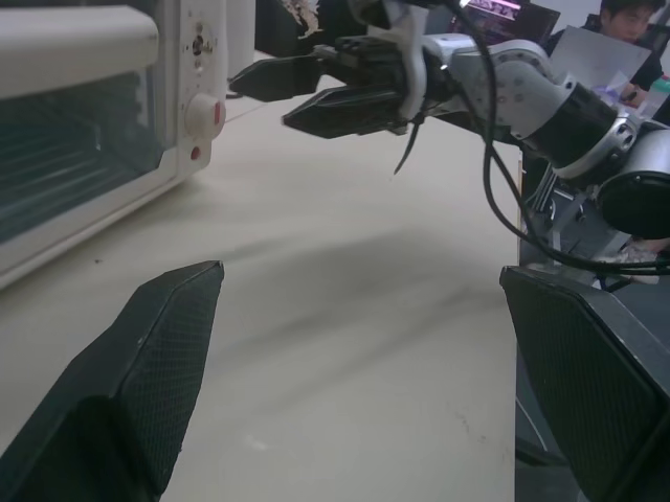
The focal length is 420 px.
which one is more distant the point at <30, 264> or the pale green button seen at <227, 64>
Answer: can't see any pale green button
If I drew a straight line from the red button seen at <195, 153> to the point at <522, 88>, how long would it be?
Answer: about 278mm
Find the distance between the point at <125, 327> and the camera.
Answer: about 66mm
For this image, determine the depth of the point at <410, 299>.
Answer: about 354mm
